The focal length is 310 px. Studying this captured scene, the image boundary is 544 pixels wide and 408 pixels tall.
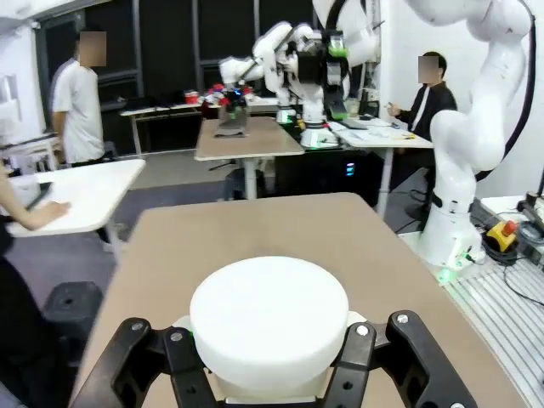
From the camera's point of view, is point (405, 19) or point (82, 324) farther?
point (405, 19)

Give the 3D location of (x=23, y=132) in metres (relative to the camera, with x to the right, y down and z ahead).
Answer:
(-4.367, -1.366, 4.039)

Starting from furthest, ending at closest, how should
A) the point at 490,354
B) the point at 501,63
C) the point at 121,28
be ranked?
the point at 121,28, the point at 501,63, the point at 490,354

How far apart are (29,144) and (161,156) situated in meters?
2.010

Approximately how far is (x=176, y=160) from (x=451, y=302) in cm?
422.8

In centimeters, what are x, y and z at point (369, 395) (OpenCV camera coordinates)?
(12.1, 22.8, 31.4)

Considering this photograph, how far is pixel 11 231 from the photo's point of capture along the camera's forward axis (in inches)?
27.48

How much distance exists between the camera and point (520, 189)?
6.769ft

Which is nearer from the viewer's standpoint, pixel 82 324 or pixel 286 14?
pixel 82 324

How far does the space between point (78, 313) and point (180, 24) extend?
4.389m

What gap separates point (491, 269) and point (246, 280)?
87.4cm

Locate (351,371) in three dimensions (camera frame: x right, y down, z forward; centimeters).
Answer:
(2.5, 5.1, 8.5)

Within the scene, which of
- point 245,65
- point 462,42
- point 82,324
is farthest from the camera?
point 462,42

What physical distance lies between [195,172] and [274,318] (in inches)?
149.80

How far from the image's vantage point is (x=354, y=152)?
2545mm

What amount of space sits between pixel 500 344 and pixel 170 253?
733mm

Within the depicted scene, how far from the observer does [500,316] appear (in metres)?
0.546

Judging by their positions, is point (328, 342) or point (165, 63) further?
point (165, 63)

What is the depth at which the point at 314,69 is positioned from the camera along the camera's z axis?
1.586 ft

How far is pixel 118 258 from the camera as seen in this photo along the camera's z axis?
3.540ft

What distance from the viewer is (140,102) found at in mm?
3887

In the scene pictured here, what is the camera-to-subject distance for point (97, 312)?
1083 mm

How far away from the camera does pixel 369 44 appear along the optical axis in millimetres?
559
